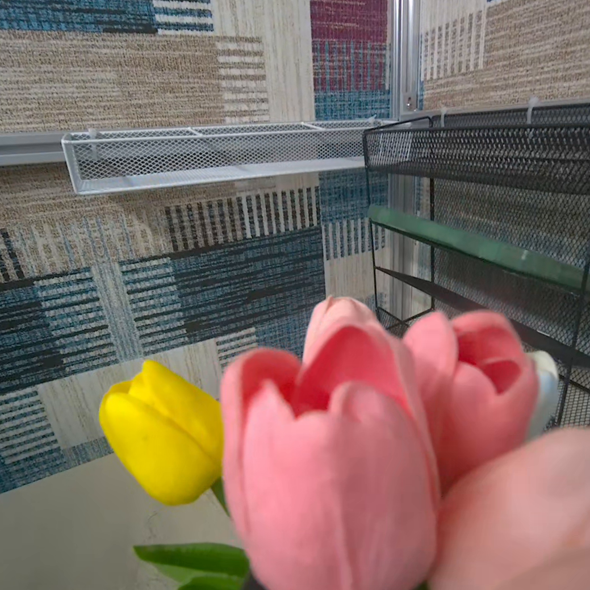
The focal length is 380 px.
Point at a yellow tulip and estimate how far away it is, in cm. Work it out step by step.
Position in the image: (162, 423)
Endpoints: (124, 382), (213, 482)
Size in the image = √((213 − 124)² + (482 − 382)²) = 134 px
Actual size ≈ 4.2 cm
Distance = focal length × actual size / size in the image = 380 × 4.2 / 134 = 11.9 cm
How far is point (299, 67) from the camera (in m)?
0.57
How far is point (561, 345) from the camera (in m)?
0.48
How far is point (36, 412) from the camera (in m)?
0.56
